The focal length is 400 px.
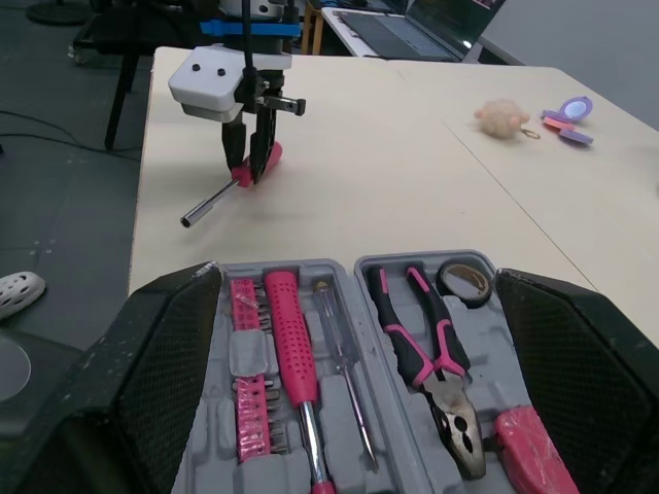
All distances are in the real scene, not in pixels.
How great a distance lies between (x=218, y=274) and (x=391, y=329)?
0.193m

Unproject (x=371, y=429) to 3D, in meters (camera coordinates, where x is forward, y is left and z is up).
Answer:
(0.223, -0.023, -0.100)

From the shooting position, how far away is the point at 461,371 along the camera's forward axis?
10.02 inches

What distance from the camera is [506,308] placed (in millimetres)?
99

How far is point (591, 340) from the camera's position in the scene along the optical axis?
2.58 inches

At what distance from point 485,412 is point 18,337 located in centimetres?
35.4

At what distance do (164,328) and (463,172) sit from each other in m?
0.465

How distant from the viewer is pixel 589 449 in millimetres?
66

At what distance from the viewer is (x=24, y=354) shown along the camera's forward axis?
0.315m

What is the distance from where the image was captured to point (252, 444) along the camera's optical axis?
0.685ft

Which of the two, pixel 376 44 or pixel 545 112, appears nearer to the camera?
pixel 545 112

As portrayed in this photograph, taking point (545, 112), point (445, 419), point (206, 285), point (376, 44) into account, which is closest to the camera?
point (206, 285)

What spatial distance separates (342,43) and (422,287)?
3.124 ft

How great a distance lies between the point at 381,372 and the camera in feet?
0.805

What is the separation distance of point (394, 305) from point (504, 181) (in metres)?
0.263

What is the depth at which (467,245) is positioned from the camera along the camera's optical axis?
0.381m

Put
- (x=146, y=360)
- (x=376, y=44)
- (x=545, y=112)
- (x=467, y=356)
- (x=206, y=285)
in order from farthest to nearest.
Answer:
(x=376, y=44)
(x=545, y=112)
(x=467, y=356)
(x=206, y=285)
(x=146, y=360)

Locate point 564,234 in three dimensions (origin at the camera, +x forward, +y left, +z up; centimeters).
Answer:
(41.6, -24.5, 1.7)

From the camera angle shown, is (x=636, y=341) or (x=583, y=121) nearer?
(x=636, y=341)

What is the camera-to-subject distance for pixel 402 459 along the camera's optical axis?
21.1cm

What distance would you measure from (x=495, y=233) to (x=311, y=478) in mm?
296

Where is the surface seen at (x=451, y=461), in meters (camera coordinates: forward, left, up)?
(0.216, -0.066, -0.114)
